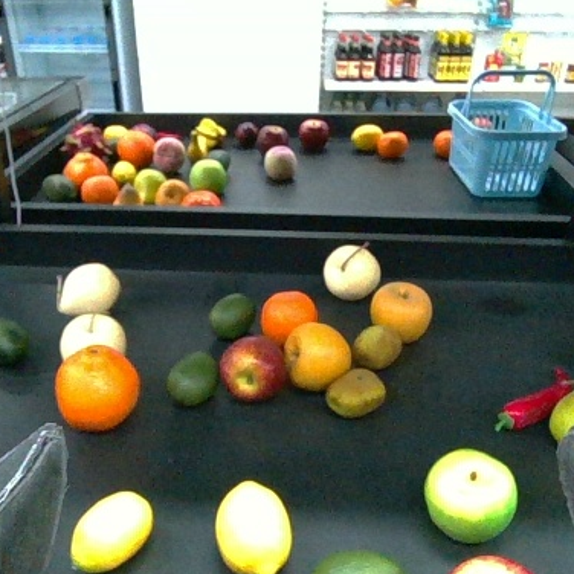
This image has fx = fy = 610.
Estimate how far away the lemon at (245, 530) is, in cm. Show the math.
True size ≈ 6.7 cm
Opposite edges: (216, 530), (290, 530)
Size in pixels = 290 − 216 = 74 px
Depth = focal length × true size ÷ size in pixels = 610 × 6.7 ÷ 74 = 55.2 cm
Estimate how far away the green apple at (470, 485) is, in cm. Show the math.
True size ≈ 8.6 cm
Opposite edges: (470, 449), (470, 542)
Size in pixels = 542 − 449 = 93 px
Depth = focal length × true size ÷ size in pixels = 610 × 8.6 ÷ 93 = 56.4 cm
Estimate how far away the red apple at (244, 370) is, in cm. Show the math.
True size ≈ 8.0 cm
Opposite edges: (220, 375), (285, 362)
Size in pixels = √((285 − 220)² + (375 − 362)²) = 66 px
Depth = focal length × true size ÷ size in pixels = 610 × 8.0 ÷ 66 = 73.9 cm
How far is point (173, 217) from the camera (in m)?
1.136
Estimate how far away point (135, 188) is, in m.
1.314
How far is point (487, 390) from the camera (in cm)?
77.8
